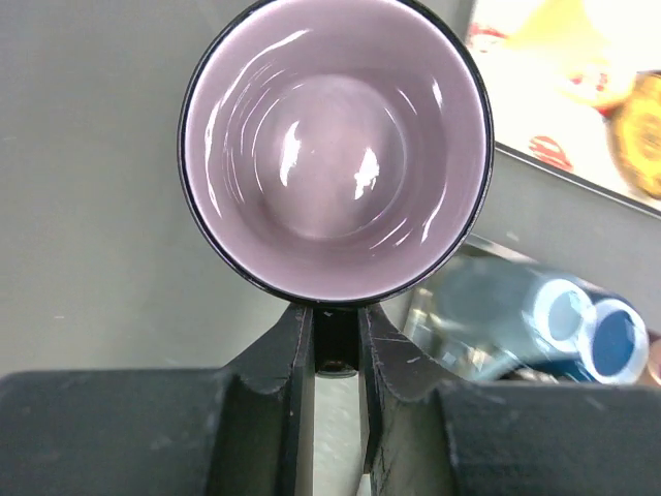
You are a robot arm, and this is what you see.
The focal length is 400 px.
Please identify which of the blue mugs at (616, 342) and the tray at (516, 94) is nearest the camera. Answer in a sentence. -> For the blue mugs at (616, 342) versus the tray at (516, 94), closer to the camera is the blue mugs.
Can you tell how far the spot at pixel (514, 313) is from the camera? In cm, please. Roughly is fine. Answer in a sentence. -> The range from the camera to the spot at pixel (514, 313) is 29 centimeters.
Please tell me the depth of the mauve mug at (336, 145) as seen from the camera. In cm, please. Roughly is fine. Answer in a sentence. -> From the viewpoint of this photo, the mauve mug at (336, 145) is 14 centimeters away.
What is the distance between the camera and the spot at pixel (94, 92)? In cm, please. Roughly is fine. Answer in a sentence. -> Looking through the camera, the spot at pixel (94, 92) is about 29 centimeters away.
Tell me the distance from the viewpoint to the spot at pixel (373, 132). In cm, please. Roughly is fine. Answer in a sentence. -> The spot at pixel (373, 132) appears at a camera distance of 14 centimeters.
